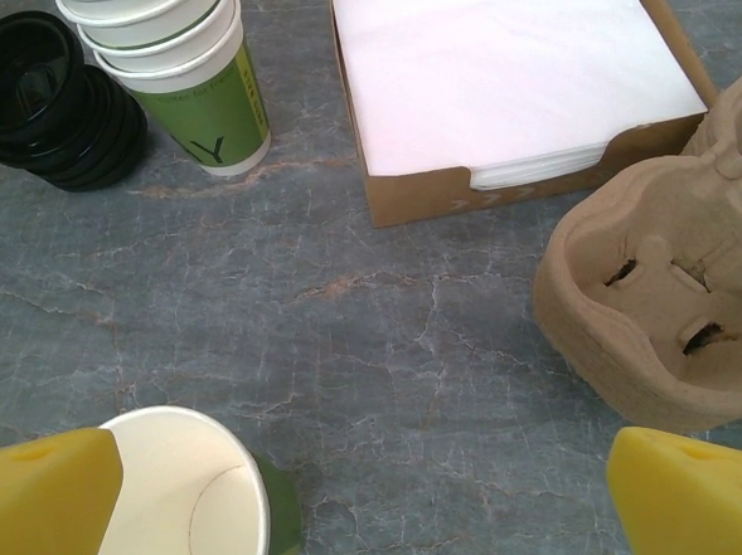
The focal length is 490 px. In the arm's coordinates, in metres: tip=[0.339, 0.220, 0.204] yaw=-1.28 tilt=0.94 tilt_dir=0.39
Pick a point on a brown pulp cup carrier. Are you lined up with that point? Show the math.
Brown pulp cup carrier: at (646, 295)
Going straight down, the gripper lands at: (414, 495)
Gap right in the image ~ 0.121 m
Gap up in the image ~ 0.086 m
Image right, in the arm's axes = (cos(yaw), sin(yaw)) = (cos(-1.28), sin(-1.28)) = (0.287, -0.958)
Image up, in the arm's axes = (-sin(yaw), cos(yaw)) = (0.958, 0.287)
Move = gap right * image right + gap up * image up = 0.121 * (0.287, -0.958) + 0.086 * (0.958, 0.287) = (0.117, -0.091) m
Goal = tip + move = (0.339, 0.220) + (0.117, -0.091) = (0.456, 0.129) m
Distance to move = sqrt(0.117**2 + (-0.091)**2) = 0.148 m
Lined up (within 0.02 m)? 0.148 >= 0.02, so no
